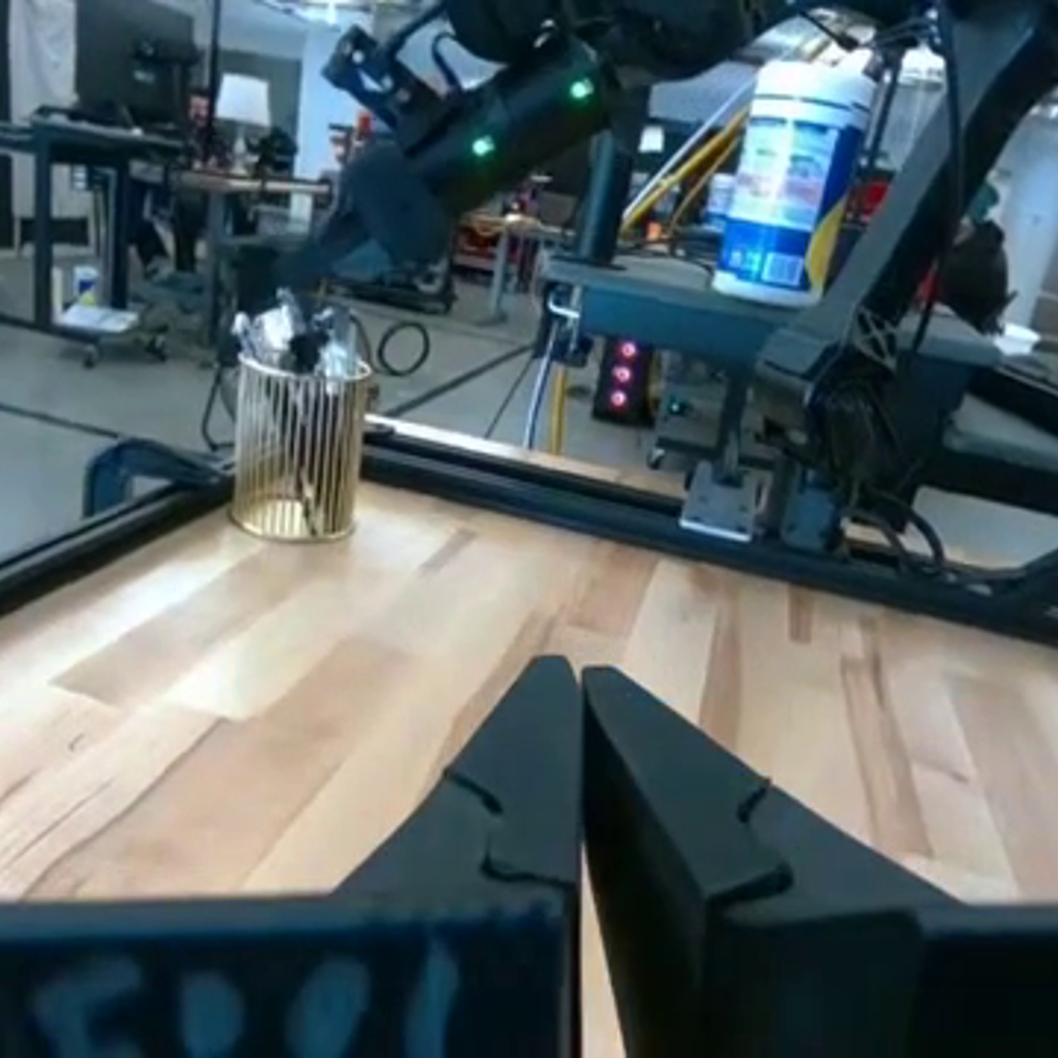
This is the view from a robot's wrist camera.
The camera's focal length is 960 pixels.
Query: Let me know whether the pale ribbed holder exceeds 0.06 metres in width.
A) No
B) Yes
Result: B) Yes
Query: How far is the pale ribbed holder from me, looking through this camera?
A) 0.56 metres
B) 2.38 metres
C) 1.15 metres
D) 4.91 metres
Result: A) 0.56 metres
